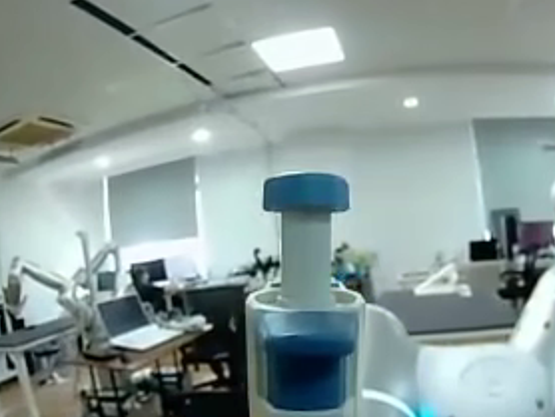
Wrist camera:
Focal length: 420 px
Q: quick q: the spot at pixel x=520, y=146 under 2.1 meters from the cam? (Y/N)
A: N
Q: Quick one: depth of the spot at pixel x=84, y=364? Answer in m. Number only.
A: 1.82
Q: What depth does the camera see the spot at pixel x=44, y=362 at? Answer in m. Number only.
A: 4.27
